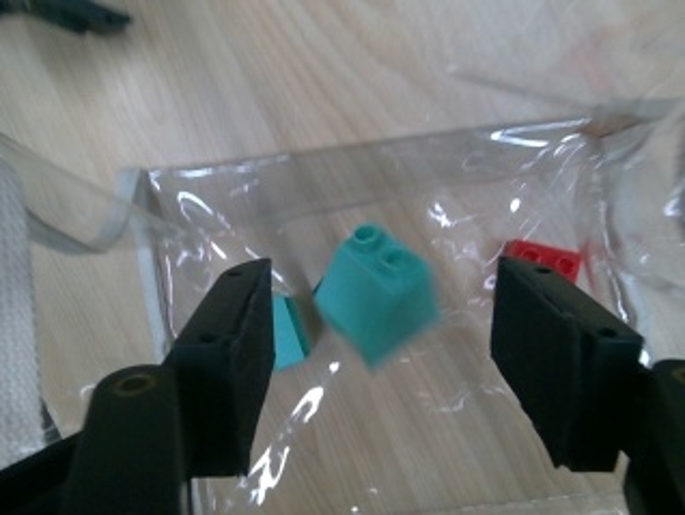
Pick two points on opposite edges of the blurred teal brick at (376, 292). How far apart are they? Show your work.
Real span ≈ 5.0 cm
Edge pixels: (336, 253), (417, 333)
Span in the image = √((417 - 336)² + (333 - 253)²) = 114 px
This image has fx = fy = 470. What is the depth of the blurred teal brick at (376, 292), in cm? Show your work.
Depth = focal length × real span / span in the image = 470 × 5.0 / 114 = 20.6 cm
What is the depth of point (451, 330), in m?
0.239
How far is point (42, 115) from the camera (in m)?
0.239
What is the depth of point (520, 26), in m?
0.230
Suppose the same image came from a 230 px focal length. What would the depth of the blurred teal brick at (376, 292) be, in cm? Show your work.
Depth = focal length × real span / span in the image = 230 × 5.0 / 114 = 10.1 cm
